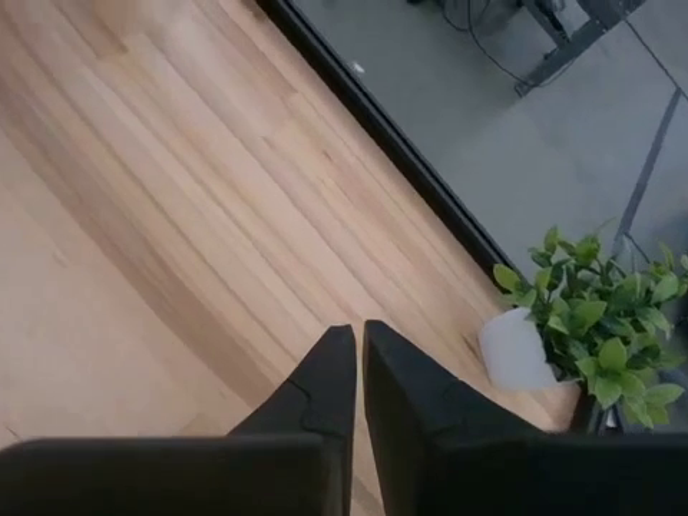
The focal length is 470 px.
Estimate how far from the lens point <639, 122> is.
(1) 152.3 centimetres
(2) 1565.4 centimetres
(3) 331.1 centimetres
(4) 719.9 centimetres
3
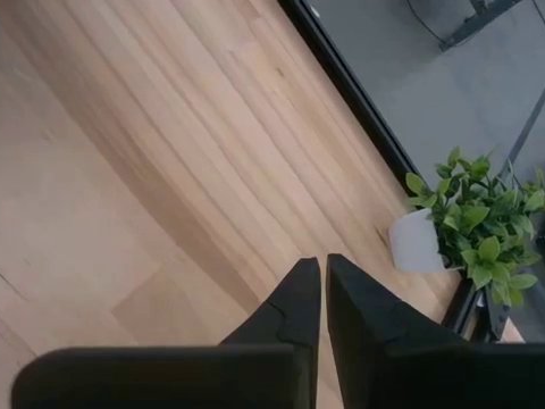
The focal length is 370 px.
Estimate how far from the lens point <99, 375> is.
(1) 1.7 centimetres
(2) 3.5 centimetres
2
